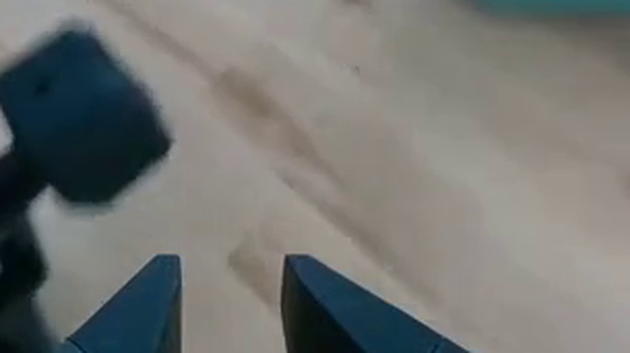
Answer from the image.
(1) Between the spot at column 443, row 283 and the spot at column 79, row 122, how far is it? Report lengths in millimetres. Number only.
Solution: 151
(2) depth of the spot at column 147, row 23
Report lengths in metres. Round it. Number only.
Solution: 0.33
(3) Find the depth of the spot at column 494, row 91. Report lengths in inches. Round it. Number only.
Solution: 11
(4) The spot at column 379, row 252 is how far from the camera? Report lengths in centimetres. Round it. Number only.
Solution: 27
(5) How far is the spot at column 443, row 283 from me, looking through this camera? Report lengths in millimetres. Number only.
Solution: 267
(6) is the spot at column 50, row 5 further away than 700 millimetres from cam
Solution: No.
